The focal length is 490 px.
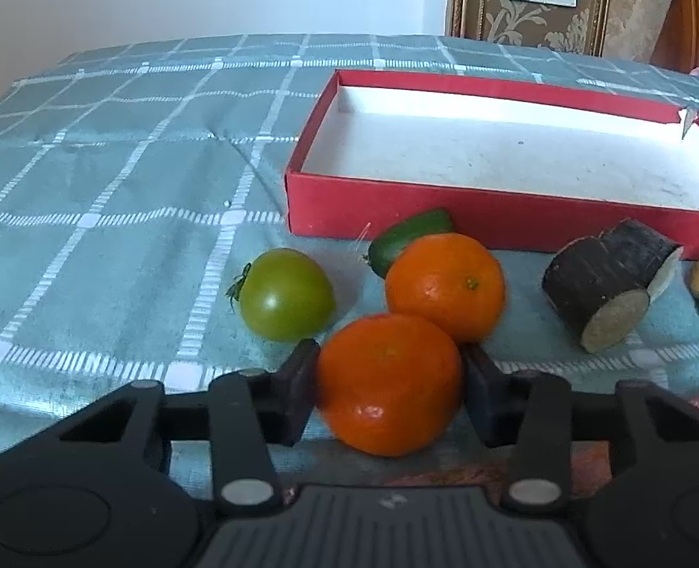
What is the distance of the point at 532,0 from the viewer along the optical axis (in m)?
0.794

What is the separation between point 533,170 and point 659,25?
43.70 inches

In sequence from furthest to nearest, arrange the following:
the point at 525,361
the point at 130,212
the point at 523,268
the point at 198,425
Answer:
the point at 130,212, the point at 523,268, the point at 525,361, the point at 198,425

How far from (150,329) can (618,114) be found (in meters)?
0.375

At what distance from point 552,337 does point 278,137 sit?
0.235 metres

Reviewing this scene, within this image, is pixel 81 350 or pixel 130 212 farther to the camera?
pixel 130 212

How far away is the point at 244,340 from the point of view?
0.182m

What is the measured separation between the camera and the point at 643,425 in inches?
2.89

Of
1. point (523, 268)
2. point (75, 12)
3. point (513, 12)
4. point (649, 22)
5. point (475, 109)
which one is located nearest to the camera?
point (523, 268)

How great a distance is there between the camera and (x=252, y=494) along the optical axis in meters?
0.065

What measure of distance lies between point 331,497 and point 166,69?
53.5 centimetres

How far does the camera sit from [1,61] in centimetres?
67.9

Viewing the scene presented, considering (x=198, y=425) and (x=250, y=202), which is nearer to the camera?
(x=198, y=425)

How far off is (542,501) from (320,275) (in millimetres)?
125

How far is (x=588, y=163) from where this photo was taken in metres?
0.307

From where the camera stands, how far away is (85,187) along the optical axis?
274 mm

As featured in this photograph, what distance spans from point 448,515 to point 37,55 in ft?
3.218

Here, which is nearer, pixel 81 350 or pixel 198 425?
pixel 198 425

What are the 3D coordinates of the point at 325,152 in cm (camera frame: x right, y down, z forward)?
(-1.6, -8.2, 30.1)

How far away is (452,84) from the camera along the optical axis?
35.1cm

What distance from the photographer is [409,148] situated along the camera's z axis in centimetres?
31.3

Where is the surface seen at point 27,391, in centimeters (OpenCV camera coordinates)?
(-12.1, 4.3, 15.3)

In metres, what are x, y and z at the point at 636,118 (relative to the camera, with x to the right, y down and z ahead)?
(0.241, -0.135, 0.343)
